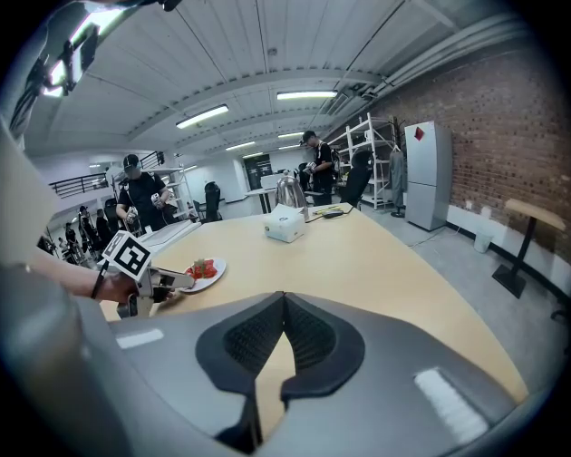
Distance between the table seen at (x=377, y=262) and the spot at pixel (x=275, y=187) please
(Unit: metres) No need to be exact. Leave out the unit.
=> 2.44
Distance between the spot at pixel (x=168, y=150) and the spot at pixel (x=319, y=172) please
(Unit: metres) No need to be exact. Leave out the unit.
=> 4.58
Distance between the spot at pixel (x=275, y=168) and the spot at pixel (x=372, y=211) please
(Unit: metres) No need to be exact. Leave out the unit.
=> 3.58
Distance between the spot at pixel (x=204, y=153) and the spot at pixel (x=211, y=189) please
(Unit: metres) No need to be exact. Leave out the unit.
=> 3.51
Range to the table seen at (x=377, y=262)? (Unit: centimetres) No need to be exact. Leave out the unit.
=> 28
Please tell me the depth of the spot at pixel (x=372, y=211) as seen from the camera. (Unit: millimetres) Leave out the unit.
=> 2591
